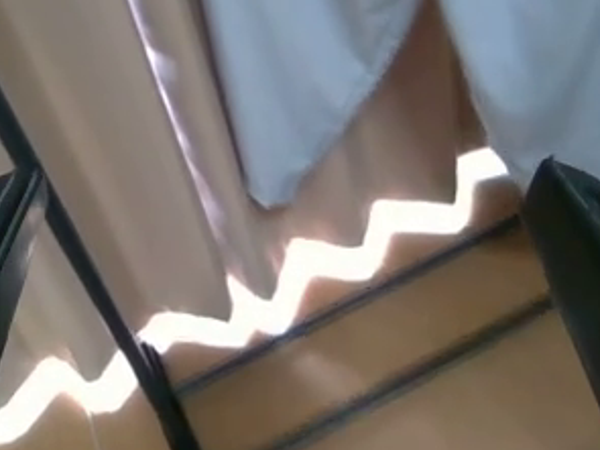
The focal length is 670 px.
Has the surface at 208,121 got more than 200 cm of space between it and the camera?

No

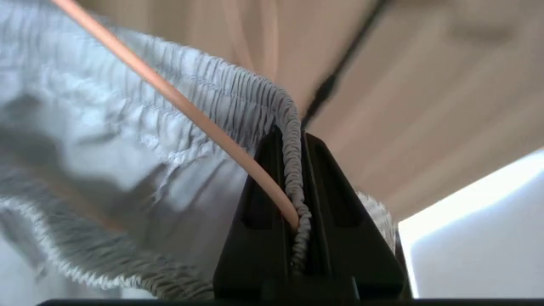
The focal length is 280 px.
Has the surface at 157,14 got more than 93 cm of space between it and the camera?

No

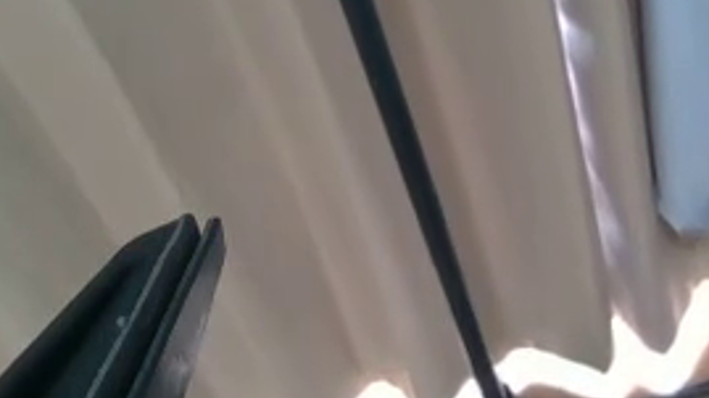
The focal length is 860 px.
Has the surface at 17,122 got more than 50 cm of space between it and the camera?

Yes

